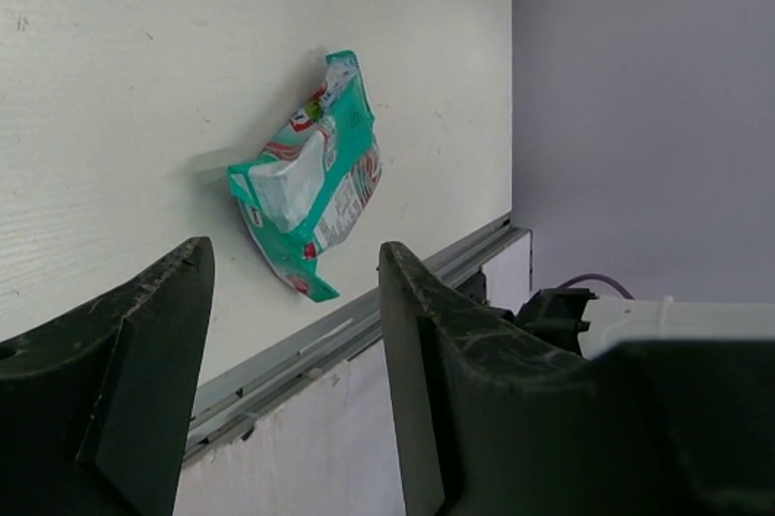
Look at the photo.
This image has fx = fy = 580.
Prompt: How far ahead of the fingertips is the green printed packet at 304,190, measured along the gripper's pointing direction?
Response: 14.3 cm

